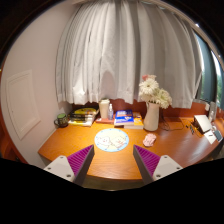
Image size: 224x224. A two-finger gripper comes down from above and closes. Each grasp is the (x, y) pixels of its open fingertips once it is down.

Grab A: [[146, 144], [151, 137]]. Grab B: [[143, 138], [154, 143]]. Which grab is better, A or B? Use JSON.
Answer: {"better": "B", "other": "too_narrow"}

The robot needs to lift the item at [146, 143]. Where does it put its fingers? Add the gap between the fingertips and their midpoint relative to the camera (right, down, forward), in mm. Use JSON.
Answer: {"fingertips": [[143, 138], [154, 143]], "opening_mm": 83, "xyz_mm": [235, 188, 502]}

